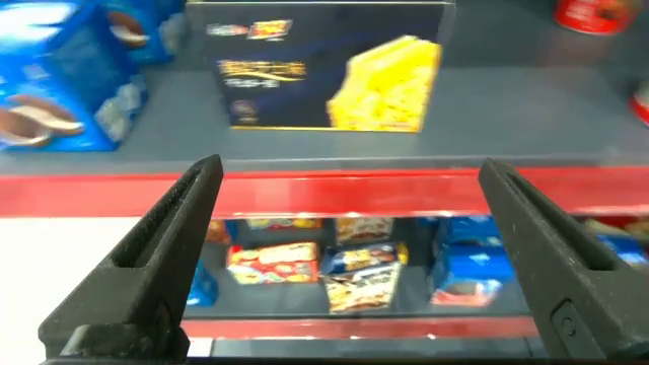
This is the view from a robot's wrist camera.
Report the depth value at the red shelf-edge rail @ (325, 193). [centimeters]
26.0
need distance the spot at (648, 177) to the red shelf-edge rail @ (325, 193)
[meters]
0.253
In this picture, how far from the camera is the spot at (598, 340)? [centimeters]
6.9
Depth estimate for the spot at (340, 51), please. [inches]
8.5
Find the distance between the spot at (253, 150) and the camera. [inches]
10.4
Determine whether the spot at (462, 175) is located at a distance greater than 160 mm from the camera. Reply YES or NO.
YES
